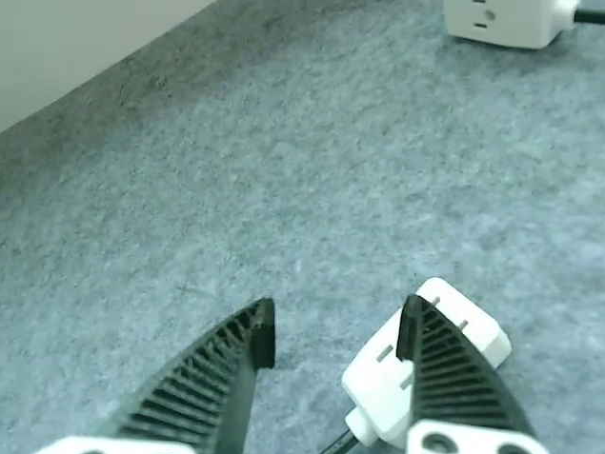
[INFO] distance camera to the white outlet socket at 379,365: 13.7 cm
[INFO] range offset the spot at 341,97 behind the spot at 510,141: 6.3 cm
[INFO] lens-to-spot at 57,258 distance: 31.5 cm
